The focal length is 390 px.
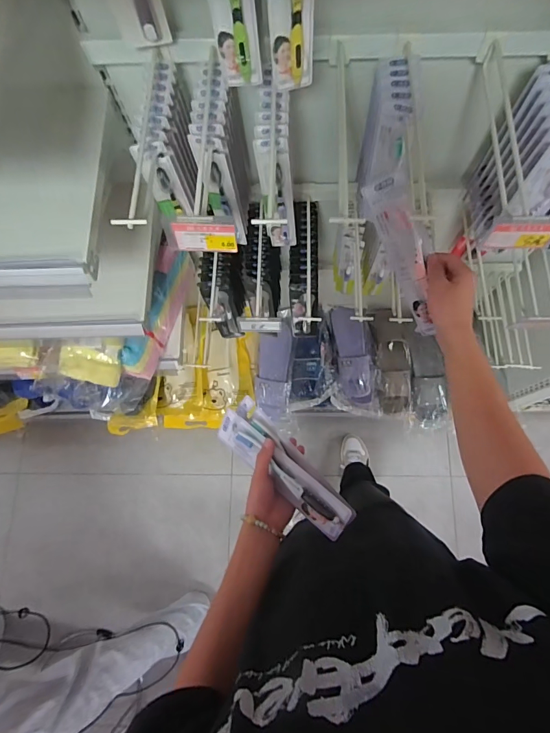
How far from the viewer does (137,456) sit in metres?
1.485

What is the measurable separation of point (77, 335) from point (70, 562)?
1.054m

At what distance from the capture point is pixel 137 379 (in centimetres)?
88.9

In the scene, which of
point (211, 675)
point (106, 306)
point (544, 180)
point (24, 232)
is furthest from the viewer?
point (106, 306)

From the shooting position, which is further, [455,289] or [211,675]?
[455,289]

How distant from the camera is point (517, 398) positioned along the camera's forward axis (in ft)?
3.925

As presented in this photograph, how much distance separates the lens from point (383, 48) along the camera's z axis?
541 mm

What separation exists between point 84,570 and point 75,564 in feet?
0.124

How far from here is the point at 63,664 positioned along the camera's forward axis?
0.941 m

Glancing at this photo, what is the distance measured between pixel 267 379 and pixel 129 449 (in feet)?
1.998

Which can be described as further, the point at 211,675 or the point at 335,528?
the point at 335,528

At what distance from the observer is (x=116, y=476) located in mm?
1499

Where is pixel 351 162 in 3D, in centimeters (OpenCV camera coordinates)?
(14.0, -36.6, 73.1)

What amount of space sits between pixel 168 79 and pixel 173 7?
0.075 meters

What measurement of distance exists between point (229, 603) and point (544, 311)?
2.471ft

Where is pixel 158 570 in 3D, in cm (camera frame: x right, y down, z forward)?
(-43.9, 77.6, 145.3)

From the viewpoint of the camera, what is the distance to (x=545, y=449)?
1.512 meters

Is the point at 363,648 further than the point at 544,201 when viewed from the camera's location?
No

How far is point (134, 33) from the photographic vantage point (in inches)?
19.89

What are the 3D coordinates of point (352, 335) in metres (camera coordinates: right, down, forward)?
(0.264, -0.101, 1.319)

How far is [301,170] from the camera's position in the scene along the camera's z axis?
2.511ft

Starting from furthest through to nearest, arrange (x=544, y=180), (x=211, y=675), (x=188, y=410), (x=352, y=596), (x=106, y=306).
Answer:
(x=188, y=410)
(x=106, y=306)
(x=544, y=180)
(x=211, y=675)
(x=352, y=596)

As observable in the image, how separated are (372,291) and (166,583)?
1.284 meters
